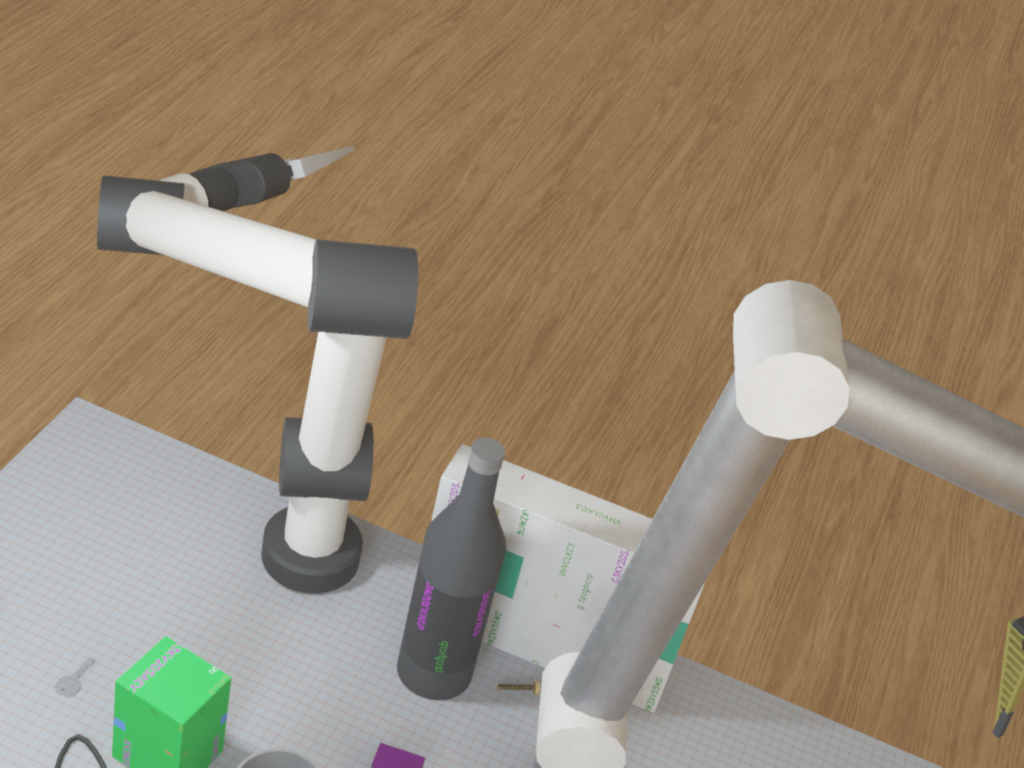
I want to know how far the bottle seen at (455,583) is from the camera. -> ~1.46 m
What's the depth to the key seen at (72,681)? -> ~1.50 m
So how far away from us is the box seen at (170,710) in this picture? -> ~1.37 m
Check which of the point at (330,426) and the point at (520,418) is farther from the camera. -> the point at (520,418)
